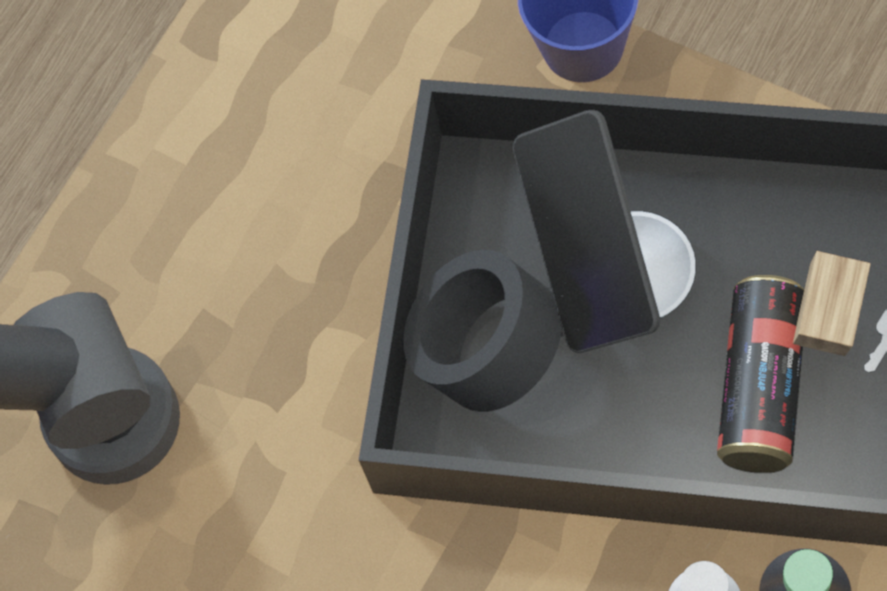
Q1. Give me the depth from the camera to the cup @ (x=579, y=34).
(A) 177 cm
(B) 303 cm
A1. (A)

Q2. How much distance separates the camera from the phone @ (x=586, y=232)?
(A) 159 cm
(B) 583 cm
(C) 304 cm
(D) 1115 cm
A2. (A)

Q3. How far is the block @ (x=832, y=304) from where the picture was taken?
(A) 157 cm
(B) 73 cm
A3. (A)

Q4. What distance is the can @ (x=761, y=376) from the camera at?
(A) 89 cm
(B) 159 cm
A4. (B)

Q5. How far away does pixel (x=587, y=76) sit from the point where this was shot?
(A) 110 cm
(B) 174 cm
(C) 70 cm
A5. (B)

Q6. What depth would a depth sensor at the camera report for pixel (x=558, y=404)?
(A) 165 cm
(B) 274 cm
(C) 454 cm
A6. (A)

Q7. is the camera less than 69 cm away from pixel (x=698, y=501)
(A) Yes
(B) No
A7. (B)

